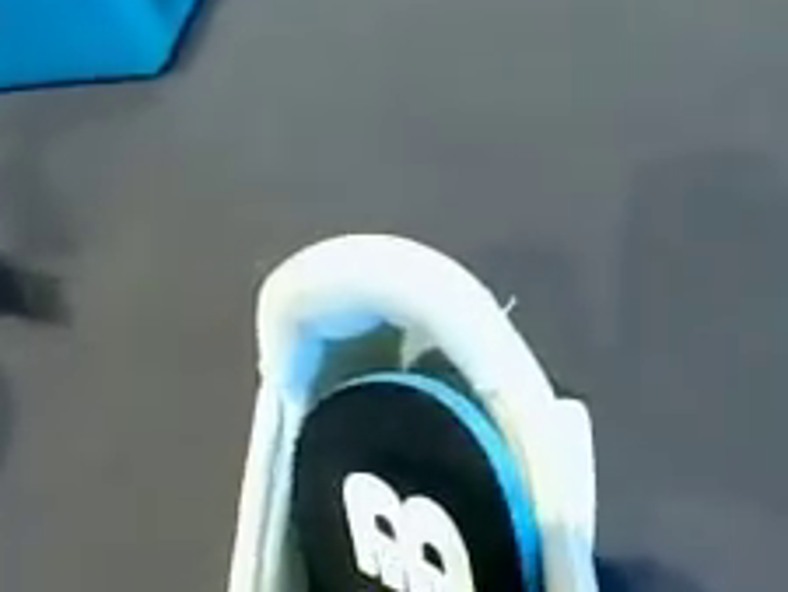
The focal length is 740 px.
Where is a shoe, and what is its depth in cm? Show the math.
Location: (422, 471)
Edges: (246, 458), (595, 497)
Size in pixels = √((595 - 246)² + (497 - 458)²) = 351 px
Actual size ≈ 7.1 cm
Distance = focal length · actual size / size in pixels = 740 · 7.1 / 351 = 15.0 cm
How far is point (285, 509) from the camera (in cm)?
15.1
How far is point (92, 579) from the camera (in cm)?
24.1
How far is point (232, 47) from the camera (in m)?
0.324
